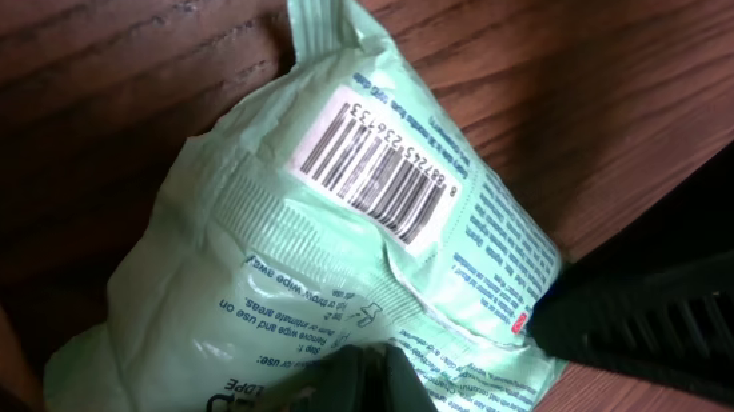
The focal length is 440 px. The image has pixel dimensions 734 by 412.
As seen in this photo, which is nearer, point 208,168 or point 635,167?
point 208,168

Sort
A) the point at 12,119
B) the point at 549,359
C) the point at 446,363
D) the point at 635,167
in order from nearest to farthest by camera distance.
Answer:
the point at 12,119 → the point at 446,363 → the point at 549,359 → the point at 635,167

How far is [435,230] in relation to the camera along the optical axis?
0.09 m

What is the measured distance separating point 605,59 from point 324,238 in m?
0.11

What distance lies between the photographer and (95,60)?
0.07 metres

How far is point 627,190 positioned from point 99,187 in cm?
16.2

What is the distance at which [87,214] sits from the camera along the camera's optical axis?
2.98 inches

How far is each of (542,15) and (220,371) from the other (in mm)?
115

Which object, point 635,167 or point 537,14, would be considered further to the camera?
point 635,167

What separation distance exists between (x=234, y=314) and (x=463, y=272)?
48 mm

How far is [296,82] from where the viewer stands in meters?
0.07

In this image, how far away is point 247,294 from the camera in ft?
0.24

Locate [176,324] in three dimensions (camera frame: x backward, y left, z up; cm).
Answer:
(-7.2, 3.2, -2.0)

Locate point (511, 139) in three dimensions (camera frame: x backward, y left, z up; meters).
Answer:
(-0.121, -0.040, 0.018)

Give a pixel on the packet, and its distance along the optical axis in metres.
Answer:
(271, 282), 0.074 metres

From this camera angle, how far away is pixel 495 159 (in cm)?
12.0

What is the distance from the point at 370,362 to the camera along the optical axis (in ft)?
0.29

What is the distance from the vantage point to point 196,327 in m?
0.07
